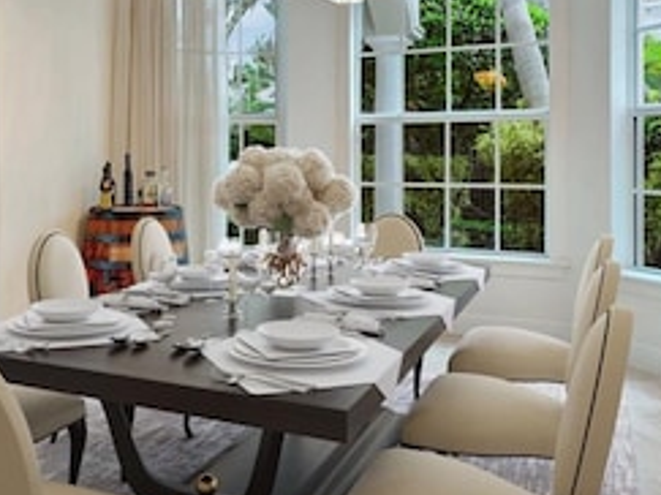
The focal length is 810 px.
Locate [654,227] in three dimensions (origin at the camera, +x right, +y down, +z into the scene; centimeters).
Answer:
(171, -14, 473)

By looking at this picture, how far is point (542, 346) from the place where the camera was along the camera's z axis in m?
3.13

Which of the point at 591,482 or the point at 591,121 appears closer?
the point at 591,482

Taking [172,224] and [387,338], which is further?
[172,224]

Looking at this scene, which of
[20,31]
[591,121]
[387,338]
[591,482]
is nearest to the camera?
[591,482]

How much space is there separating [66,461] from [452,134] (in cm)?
323

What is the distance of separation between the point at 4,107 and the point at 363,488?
2.90 m

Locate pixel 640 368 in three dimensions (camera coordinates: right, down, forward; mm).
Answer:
(1576, 600, 4659)

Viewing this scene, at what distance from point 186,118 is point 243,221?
2817 mm

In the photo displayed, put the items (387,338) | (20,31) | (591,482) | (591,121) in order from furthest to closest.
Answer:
(591,121), (20,31), (387,338), (591,482)

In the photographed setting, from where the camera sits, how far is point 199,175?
5.04m

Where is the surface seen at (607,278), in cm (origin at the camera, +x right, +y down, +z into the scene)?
(80, 8, 259)

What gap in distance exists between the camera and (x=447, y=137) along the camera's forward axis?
528cm

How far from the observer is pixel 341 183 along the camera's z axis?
7.97ft

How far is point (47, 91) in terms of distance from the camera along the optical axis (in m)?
4.21

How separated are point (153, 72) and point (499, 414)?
10.6 ft

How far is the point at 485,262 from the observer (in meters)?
5.11

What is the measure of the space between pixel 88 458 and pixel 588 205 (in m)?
3.17

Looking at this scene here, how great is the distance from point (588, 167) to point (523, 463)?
6.96 ft

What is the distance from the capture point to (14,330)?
199cm

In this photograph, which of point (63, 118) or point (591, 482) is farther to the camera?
point (63, 118)

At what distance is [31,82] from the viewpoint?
4.06 meters

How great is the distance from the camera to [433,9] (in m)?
5.22
